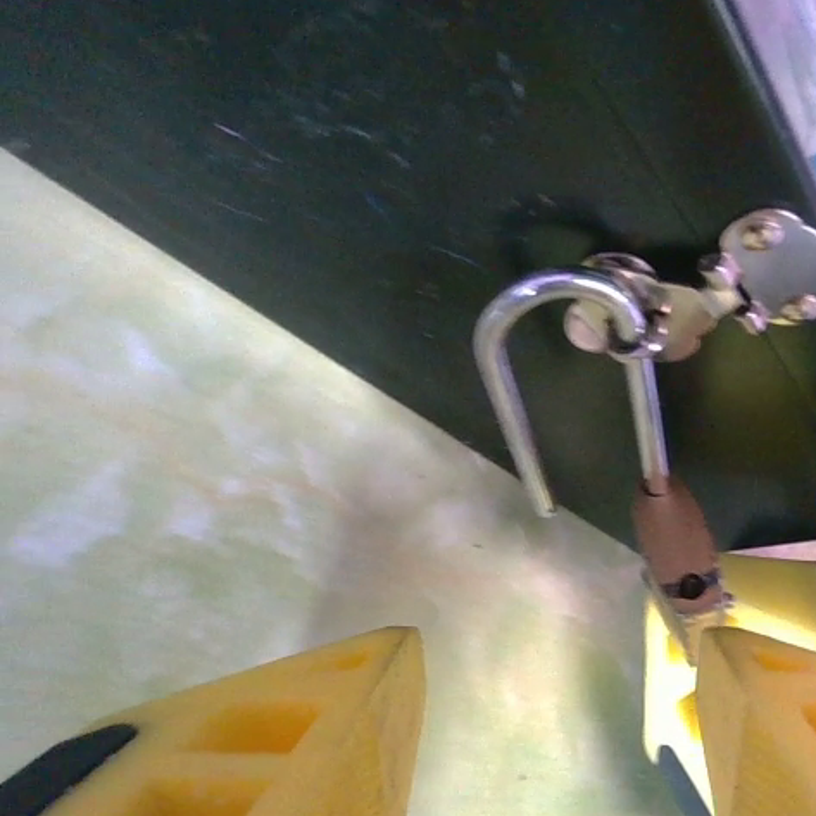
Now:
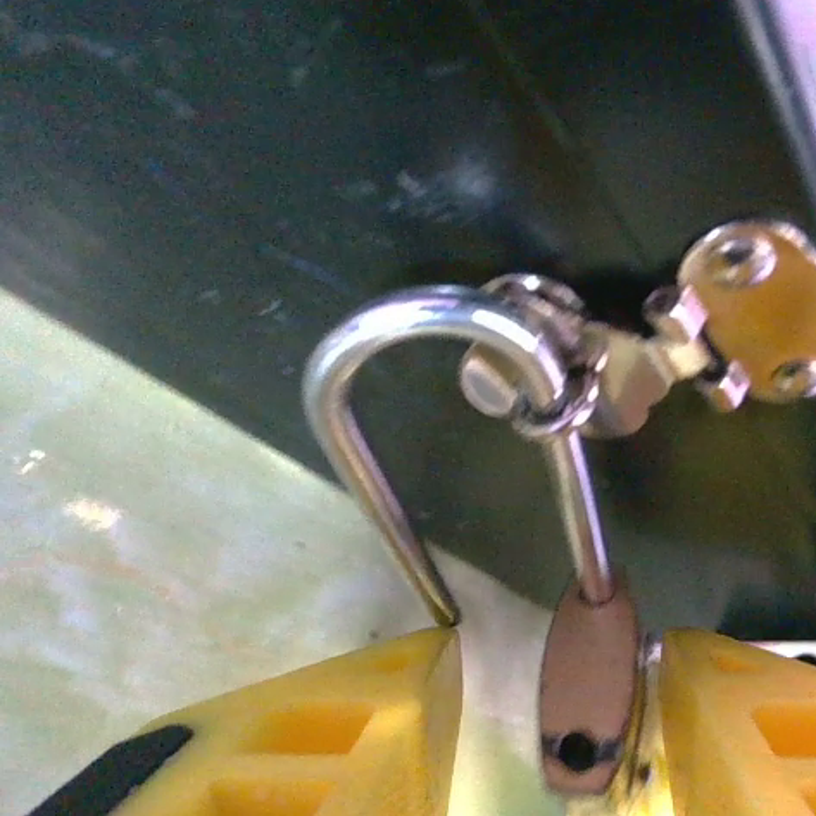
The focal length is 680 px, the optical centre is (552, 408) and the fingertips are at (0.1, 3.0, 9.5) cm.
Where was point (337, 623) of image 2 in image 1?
[449, 534]
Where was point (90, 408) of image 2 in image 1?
[283, 373]
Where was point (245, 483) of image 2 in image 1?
[381, 429]
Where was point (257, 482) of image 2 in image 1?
[389, 428]
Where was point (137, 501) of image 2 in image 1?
[317, 441]
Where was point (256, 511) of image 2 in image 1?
[390, 450]
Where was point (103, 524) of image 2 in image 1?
[298, 457]
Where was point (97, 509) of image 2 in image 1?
[293, 446]
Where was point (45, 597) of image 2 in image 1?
[271, 504]
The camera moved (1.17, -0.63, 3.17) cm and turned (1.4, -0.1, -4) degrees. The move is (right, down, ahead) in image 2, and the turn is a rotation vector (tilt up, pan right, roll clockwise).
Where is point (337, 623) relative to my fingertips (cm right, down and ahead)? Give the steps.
In image 1: (449, 534)
Lens distortion: small
Corrected for the turn = (449, 534) rotated by (-1.4, 0.1, 4) degrees = (441, 544)
Shift in x = 441 - 337 = 104 px
Pixels from centre = 441 - 552 = -111 px
Depth = (focal length * move right - pixels from centre * move ahead) / shift = (680 * 1.17 - (-111) * 3.17) / 104 = (795.6 - (-351.87)) / 104 = 1147.47 / 104 = 11.0 cm
Right of the camera = (x - centre x) * depth / focal length = (337 - 552) * 11.0 / 680 = -3.5 cm
Down from the camera = (y - centre y) * depth / focal length = (623 - 408) * 11.0 / 680 = 3.5 cm
From the fingertips = (right, down, depth) - fingertips = (-3.5, 3.5, 11.0) - (0.1, 3.0, 9.5) = (-3.6, 0.5, 1.5) cm
Between the fingers? maybe
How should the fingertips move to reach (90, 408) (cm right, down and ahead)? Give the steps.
In image 1: (283, 373)
Lens distortion: small
Corrected for the turn = (283, 373) rotated by (-1.4, 0.1, 4) degrees = (287, 371)
Shift in x = 287 - 90 = 197 px
Pixels from centre = 287 - 552 = -265 px
Depth = (focal length * move right - pixels from centre * move ahead) / shift = (680 * 1.17 - (-265) * 3.17) / 197 = (795.6 - (-840.05)) / 197 = 1635.65 / 197 = 8.3 cm
Right of the camera = (x - centre x) * depth / focal length = (90 - 552) * 8.3 / 680 = -5.6 cm
Down from the camera = (y - centre y) * depth / focal length = (408 - 408) * 8.3 / 680 = 0.0 cm
From the fingertips = (right, down, depth) - fingertips = (-5.6, 0.0, 8.3) - (0.1, 3.0, 9.5) = (-5.7, -3.0, -1.2) cm
Between the fingers? no
